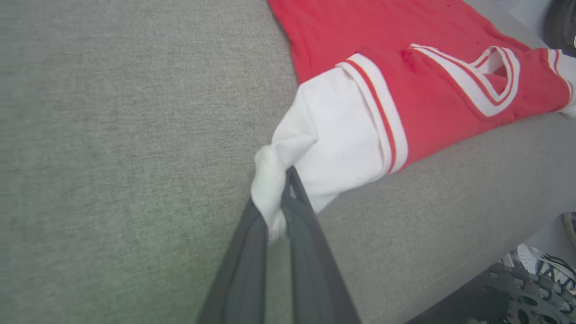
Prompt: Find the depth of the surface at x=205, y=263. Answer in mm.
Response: Approx. 99 millimeters.

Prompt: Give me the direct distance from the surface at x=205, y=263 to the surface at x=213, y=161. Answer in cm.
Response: Approx. 4.9 centimeters.

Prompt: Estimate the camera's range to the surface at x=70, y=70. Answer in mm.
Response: Approx. 114 millimeters.

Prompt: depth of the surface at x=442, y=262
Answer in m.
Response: Approx. 0.142 meters.

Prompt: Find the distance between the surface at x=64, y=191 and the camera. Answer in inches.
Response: Approx. 3.7 inches.

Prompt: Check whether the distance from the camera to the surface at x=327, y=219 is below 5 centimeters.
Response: No.

